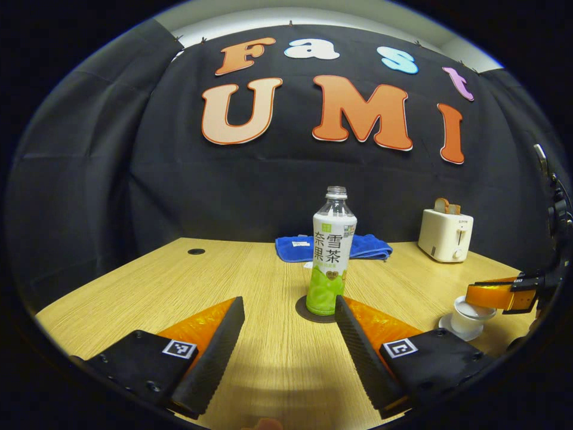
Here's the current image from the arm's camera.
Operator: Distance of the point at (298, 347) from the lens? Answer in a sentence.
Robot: The point at (298, 347) is at a depth of 7.5 inches.
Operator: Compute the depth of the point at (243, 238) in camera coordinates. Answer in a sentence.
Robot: The point at (243, 238) sits 28.4 inches from the camera.
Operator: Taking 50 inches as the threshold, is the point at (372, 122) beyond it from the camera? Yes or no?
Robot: No
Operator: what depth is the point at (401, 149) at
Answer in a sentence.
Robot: The distance between the lens and the point at (401, 149) is 22.9 inches.
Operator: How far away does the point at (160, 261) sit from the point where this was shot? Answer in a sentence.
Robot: From the viewpoint of this photo, the point at (160, 261) is 17.4 inches away.
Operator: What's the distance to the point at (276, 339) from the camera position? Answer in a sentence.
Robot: The point at (276, 339) sits 8.2 inches from the camera.
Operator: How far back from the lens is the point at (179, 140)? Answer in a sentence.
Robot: The point at (179, 140) sits 24.9 inches from the camera.
